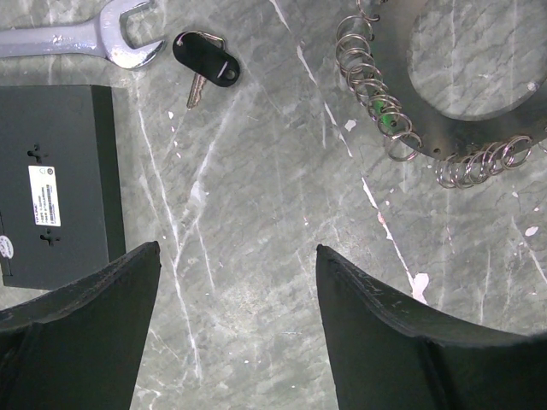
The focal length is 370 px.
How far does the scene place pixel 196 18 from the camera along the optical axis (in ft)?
0.816

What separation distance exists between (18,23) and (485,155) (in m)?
0.345

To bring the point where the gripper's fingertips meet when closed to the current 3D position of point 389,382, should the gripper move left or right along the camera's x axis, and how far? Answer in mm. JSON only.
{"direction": "right", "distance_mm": 37}

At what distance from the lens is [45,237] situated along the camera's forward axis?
0.275m

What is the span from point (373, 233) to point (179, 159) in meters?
0.153

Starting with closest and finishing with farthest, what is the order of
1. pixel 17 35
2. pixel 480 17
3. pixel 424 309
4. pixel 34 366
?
pixel 34 366
pixel 424 309
pixel 480 17
pixel 17 35

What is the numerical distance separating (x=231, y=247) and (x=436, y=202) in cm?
15.1

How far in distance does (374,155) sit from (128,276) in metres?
0.196

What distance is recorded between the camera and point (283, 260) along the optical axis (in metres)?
0.284

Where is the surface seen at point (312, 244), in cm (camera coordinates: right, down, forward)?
(2.9, 3.0, 27.8)

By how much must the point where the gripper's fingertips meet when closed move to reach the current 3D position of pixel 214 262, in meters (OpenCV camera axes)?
(-0.033, 0.027, 0.142)

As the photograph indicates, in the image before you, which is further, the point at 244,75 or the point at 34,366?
the point at 244,75

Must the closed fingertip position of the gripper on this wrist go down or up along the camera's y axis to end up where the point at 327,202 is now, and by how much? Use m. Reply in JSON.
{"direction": "up", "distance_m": 0.021}

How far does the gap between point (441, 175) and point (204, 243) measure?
17.8cm

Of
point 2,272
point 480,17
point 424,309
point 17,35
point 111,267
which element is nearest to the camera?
point 424,309

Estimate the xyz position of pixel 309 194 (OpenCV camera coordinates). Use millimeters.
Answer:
(26, -8, 269)

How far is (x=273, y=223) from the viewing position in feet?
0.911

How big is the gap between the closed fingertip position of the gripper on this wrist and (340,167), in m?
0.137

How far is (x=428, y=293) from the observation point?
27.7 centimetres

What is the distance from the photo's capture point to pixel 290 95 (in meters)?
0.254

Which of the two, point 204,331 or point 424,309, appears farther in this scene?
point 204,331

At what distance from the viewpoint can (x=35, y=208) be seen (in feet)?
0.886

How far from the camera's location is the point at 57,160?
25.8cm

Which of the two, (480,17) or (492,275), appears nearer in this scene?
(480,17)

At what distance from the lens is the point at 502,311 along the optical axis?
27.4 centimetres

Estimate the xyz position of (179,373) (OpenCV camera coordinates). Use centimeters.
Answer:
(-8.4, 15.0, 32.1)

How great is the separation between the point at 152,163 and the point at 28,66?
120 millimetres
